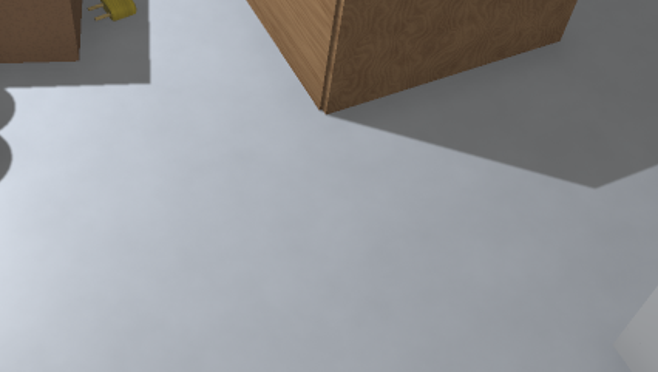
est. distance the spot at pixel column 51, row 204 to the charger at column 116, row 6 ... 10.6 in.
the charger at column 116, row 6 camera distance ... 38.7 in.
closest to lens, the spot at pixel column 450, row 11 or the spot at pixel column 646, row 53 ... The spot at pixel column 450, row 11.
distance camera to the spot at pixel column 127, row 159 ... 34.4 in.
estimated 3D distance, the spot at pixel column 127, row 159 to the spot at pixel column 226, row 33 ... 8.4 in.
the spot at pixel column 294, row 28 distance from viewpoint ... 36.8 in.
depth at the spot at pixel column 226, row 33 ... 39.4 in.
